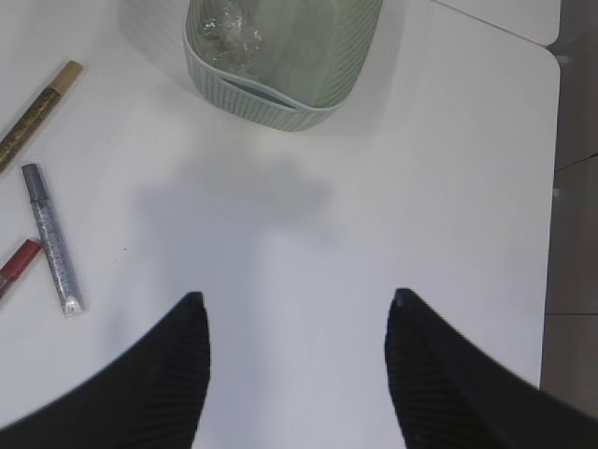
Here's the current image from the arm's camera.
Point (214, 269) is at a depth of 16 inches.
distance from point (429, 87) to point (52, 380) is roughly 18 inches
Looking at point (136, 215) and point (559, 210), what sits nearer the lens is point (136, 215).
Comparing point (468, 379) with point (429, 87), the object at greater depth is point (429, 87).
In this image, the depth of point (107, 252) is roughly 16 inches.
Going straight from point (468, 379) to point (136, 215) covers 15 inches.
